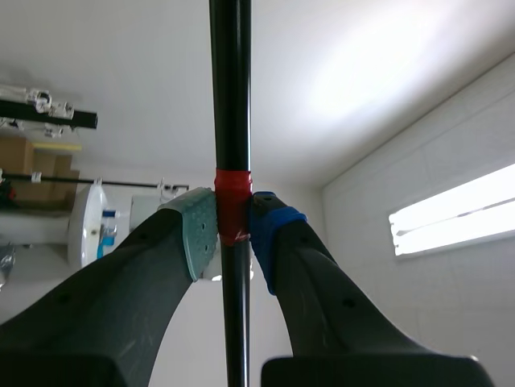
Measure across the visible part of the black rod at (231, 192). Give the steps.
Actual size: about 1.4 cm
Edge pixels: (216, 193), (251, 192)
Size in pixels = sqrt((251 - 216)^2 + (193 - 192)^2) = 35 px
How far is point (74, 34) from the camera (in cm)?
119.1
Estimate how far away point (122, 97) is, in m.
1.557
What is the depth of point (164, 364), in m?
2.061
